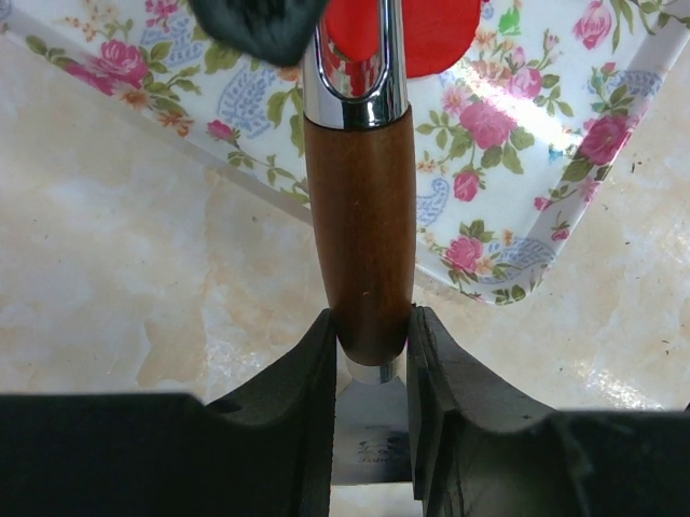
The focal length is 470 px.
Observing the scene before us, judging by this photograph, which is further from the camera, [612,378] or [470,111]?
[612,378]

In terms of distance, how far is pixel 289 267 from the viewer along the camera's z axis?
0.21m

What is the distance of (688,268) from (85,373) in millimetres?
291

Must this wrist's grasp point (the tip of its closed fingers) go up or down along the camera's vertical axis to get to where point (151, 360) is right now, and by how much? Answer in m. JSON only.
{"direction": "down", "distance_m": 0.025}

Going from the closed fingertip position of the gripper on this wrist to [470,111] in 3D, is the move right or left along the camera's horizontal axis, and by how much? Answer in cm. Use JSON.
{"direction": "right", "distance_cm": 4.4}

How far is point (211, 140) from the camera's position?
0.600 feet

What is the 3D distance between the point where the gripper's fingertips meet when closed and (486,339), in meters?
0.09

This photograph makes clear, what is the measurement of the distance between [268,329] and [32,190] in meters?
0.11

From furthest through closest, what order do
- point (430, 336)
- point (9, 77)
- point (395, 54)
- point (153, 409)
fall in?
point (9, 77)
point (430, 336)
point (395, 54)
point (153, 409)

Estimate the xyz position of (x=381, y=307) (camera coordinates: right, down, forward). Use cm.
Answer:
(0.9, 1.2, 11.8)

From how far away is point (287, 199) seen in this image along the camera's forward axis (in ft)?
0.66

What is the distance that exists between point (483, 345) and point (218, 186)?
0.465 ft

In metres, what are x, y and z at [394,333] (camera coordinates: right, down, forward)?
(0.014, 0.021, 0.127)

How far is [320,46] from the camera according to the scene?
0.267 ft

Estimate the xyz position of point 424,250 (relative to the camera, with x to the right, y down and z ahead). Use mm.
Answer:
(35, -4, 206)

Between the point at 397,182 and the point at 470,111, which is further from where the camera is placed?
the point at 470,111

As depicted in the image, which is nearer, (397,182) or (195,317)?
(397,182)

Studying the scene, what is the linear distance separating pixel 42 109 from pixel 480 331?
20.8 cm

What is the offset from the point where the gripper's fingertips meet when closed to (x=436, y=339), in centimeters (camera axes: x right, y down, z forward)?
(1.1, 0.0, -3.7)

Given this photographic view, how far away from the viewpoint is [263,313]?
0.690ft

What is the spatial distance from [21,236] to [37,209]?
0.043ft

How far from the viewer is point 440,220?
0.21 meters

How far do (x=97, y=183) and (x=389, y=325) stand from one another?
14.2cm

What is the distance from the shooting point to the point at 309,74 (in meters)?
0.09

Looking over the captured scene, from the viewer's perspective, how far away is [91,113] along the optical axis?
19.1cm

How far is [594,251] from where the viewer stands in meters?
0.22

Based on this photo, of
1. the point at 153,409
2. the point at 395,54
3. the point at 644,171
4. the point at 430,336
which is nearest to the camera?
the point at 153,409
